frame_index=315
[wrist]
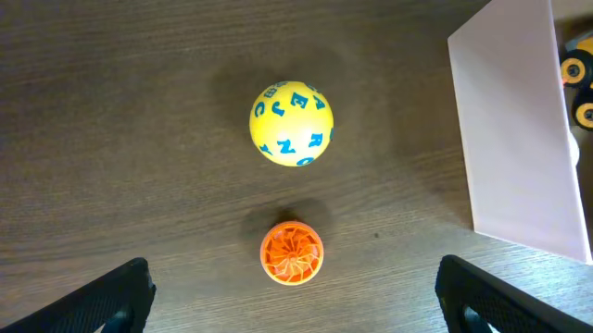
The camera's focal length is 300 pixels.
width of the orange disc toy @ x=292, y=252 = 5.1 centimetres
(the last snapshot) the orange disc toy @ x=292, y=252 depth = 24.1 centimetres
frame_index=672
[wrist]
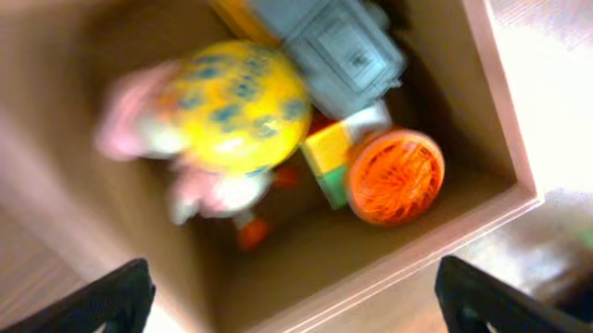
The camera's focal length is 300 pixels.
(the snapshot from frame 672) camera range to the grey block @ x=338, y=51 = 14.0 centimetres
